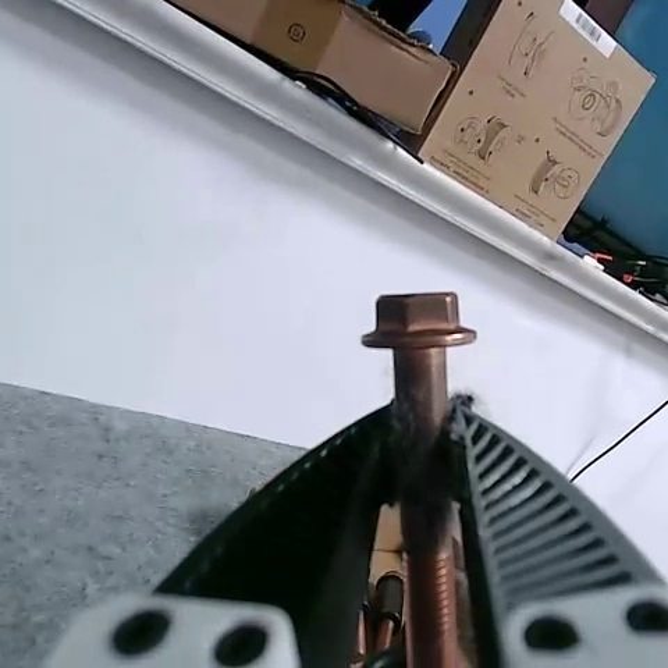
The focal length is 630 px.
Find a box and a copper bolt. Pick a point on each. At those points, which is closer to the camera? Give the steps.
Box: pixel (542, 103), depth ≈ 54.6 cm
Copper bolt: pixel (418, 326), depth ≈ 12.7 cm
Depths: 12.7 < 54.6
Answer: copper bolt
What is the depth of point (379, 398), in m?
0.58
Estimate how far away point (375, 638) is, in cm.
35.1
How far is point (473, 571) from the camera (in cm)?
9.2
